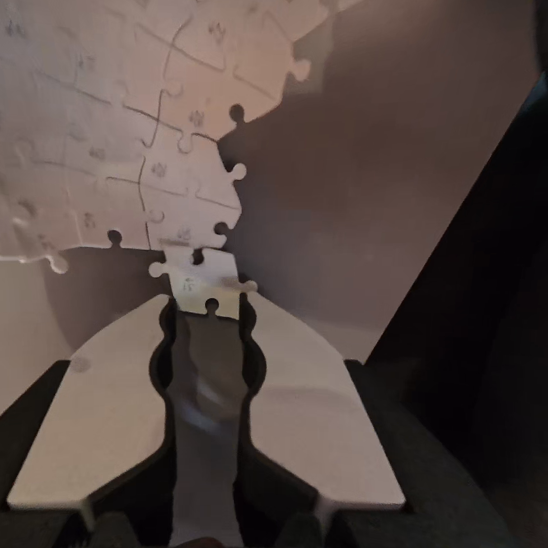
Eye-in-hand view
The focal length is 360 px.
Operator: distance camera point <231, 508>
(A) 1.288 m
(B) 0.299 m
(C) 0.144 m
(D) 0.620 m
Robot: C
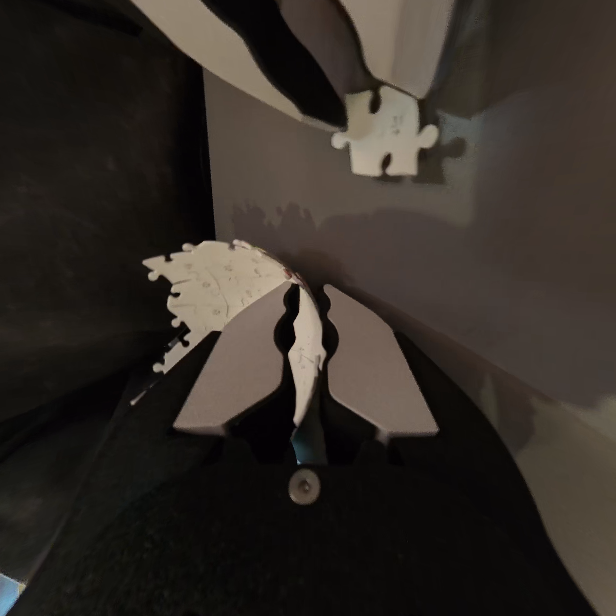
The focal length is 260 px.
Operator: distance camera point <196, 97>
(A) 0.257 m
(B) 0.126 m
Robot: A
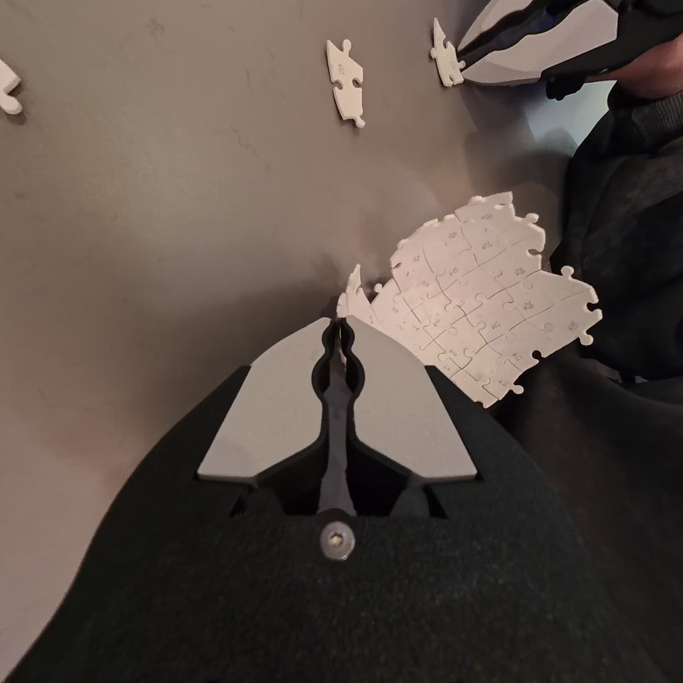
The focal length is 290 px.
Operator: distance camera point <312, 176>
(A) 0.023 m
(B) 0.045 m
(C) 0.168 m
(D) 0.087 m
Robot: C
